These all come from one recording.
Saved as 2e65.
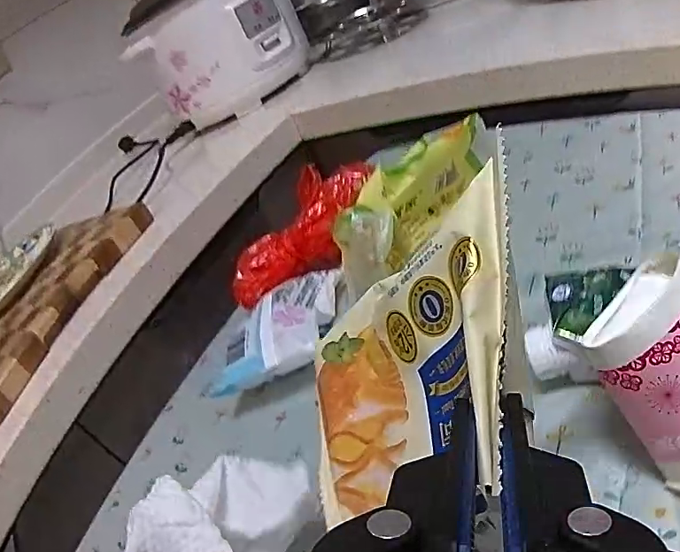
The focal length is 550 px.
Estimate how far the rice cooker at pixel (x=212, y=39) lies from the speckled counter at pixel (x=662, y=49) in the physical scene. Somewhere around 0.557 m.
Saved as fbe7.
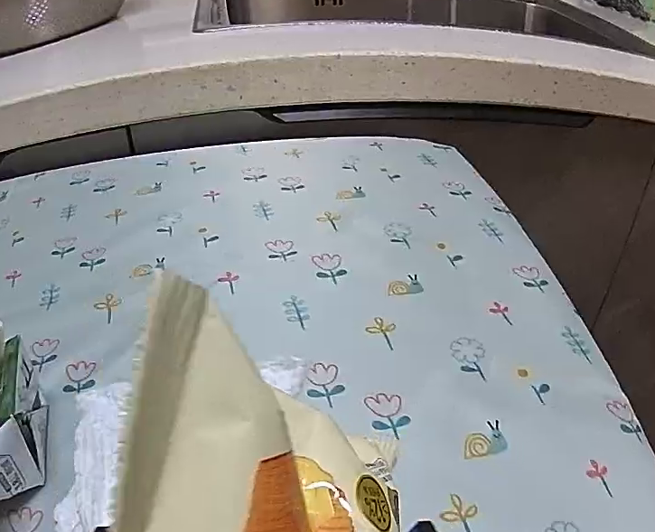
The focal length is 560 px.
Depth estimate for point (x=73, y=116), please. 0.393 m, roughly.
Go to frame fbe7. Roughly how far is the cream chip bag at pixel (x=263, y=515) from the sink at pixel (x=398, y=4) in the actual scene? 0.904 m
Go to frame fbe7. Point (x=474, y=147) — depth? Somewhere near 0.480 m.
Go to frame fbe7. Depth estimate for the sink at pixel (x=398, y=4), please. The camera is 0.848 m from the sink at pixel (x=398, y=4).
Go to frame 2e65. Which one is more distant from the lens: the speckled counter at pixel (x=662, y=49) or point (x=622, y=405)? The farther one is the speckled counter at pixel (x=662, y=49).
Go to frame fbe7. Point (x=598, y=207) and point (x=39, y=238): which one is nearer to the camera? Looks like point (x=39, y=238).
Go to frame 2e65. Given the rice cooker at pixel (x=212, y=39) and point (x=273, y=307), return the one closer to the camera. point (x=273, y=307)
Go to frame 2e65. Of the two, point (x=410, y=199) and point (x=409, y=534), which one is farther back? Point (x=410, y=199) is the farther one.
